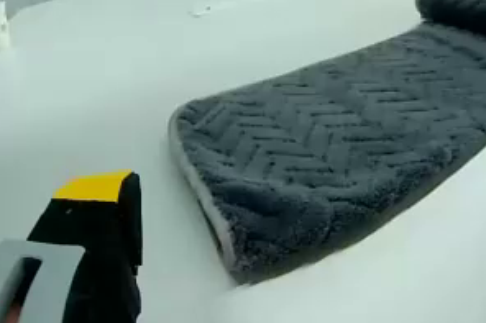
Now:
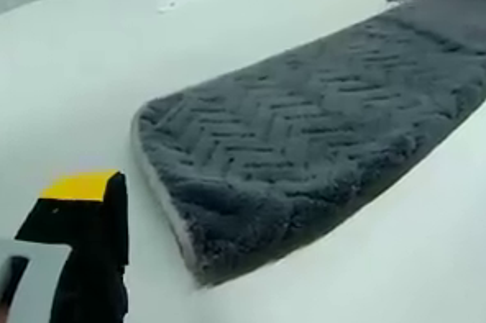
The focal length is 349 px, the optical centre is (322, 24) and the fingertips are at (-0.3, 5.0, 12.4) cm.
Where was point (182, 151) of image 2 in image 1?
[221, 153]
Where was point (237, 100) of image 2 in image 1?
[277, 106]
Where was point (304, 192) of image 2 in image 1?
[345, 198]
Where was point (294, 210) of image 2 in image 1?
[335, 215]
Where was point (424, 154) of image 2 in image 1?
[457, 167]
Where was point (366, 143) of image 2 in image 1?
[406, 153]
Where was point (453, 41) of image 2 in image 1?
out of view
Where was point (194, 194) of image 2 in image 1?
[236, 195]
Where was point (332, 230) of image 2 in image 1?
[366, 237]
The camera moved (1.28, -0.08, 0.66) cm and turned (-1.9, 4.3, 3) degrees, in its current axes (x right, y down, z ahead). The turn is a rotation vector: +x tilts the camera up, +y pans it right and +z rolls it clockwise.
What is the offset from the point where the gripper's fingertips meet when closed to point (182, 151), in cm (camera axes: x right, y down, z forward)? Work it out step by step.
In image 1: (221, 153)
Lens distortion: too large to triangulate
Estimated depth: about 19.6 cm
Right of the camera: about -8.8 cm
Down from the camera: about 8.0 cm
Offset = (right, down, depth) - fingertips = (-8.8, 8.0, 19.6) - (-0.3, 5.0, 12.4) = (-8.5, 3.0, 7.2) cm
If I closed now, would that point be between the fingertips? no
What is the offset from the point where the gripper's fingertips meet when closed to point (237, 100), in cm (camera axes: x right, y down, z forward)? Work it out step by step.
In image 1: (277, 106)
Lens distortion: too large to triangulate
Estimated depth: about 25.1 cm
Right of the camera: about -6.4 cm
Down from the camera: about 5.7 cm
Offset = (right, down, depth) - fingertips = (-6.4, 5.7, 25.1) - (-0.3, 5.0, 12.4) = (-6.1, 0.7, 12.7) cm
If I closed now, would that point be between the fingertips? no
